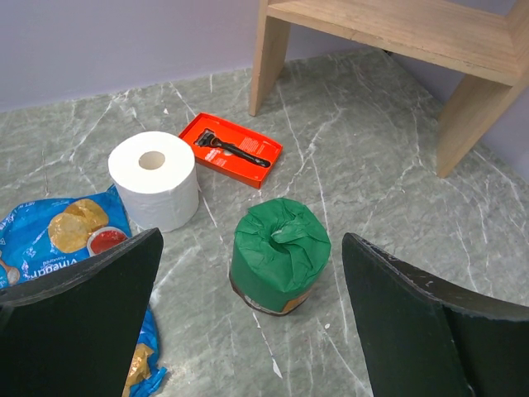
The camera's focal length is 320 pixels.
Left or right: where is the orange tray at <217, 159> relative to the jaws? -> Left.
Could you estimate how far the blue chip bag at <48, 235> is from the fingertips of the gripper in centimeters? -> 38.0 cm.
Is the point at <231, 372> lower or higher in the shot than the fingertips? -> Lower.
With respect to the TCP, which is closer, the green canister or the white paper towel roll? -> The green canister.
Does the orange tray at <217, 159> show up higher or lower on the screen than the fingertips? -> Higher.
